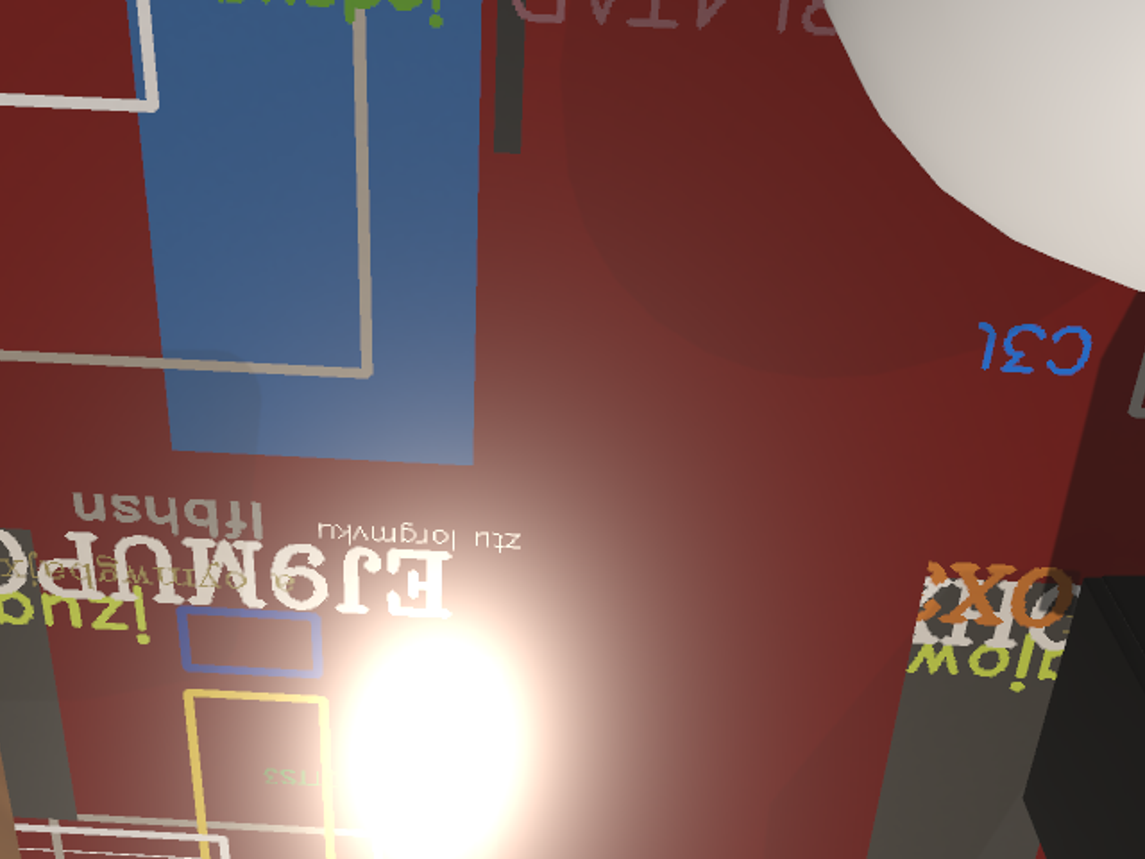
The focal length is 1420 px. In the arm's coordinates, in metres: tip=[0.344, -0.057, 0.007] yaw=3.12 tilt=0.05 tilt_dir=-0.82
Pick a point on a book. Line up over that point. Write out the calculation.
Book: at (523, 432)
Spot straight below the gripper: (398, 579)
Error right in the picture ≈ 0.010 m
Error up in the picture ≈ 0.013 m
Picture right, in the arm's axes = (cos(yaw), sin(yaw)) = (cos(3.12), sin(3.12)) = (-1.000, 0.022)
Picture up, in the arm's axes = (-sin(yaw), cos(yaw)) = (-0.022, -1.000)
Move = error right × picture right + error up × picture up = 0.010 × (-1.000, 0.022) + 0.013 × (-0.022, -1.000) = (-0.010, -0.013) m
New position = tip + move = (0.344, -0.057) + (-0.010, -0.013) = (0.334, -0.070) m
Length of the move = √((-0.010)² + (-0.013)²) = 0.016 m
Already lined up (within 0.02 m)? 0.016 < 0.02, so yes
